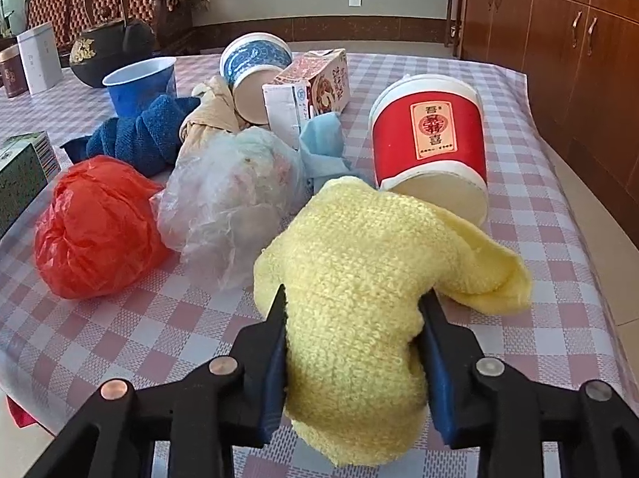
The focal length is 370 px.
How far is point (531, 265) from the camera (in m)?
0.174
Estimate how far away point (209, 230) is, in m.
0.147
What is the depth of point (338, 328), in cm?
8.7
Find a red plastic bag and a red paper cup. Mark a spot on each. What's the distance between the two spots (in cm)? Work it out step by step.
Red plastic bag: pixel (98, 239), depth ≈ 13.8 cm
Red paper cup: pixel (425, 121), depth ≈ 18.0 cm
Gap across the image ≈ 16.1 cm
Depth gap = 18.0 − 13.8 = 4.2 cm
Distance = √(gap across the image² + depth gap²) = √(16.1² + 4.2²) = 16.6 cm
